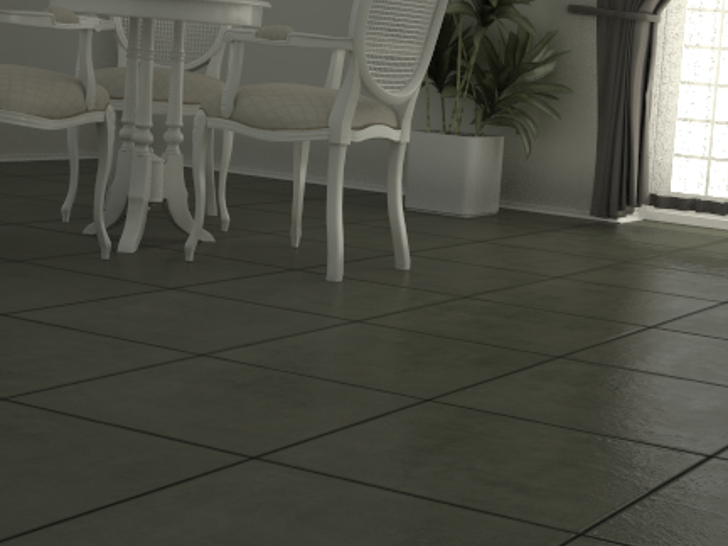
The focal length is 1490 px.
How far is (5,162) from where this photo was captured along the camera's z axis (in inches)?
299

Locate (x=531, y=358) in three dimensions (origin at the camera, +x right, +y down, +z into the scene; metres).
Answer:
(0.40, 0.20, 3.55)

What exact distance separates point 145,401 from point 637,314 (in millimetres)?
1807

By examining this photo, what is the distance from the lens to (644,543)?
2.23m

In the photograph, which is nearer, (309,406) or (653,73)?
(309,406)

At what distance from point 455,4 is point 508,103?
641 millimetres

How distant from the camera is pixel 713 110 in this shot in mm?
6360

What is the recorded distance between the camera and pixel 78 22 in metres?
4.36

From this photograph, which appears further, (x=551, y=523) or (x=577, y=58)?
(x=577, y=58)

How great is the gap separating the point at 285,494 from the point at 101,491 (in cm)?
28

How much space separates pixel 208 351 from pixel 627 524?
1.36 meters

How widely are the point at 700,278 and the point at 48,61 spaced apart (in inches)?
159

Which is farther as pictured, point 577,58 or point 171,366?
point 577,58

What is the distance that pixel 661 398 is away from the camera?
320cm

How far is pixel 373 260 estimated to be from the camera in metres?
5.02

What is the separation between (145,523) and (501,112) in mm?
4691

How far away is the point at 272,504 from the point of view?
2332 mm

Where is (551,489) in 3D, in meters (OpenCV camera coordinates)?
(0.31, 0.36, 2.48)

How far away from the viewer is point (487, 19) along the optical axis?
20.7 feet

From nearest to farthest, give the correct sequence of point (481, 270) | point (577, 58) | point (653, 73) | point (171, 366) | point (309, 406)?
point (309, 406) < point (171, 366) < point (481, 270) < point (653, 73) < point (577, 58)

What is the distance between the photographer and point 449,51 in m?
6.63

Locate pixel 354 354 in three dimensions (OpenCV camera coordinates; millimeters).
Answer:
(-19, 189, 3477)

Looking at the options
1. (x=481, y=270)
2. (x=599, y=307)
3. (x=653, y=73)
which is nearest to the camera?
(x=599, y=307)
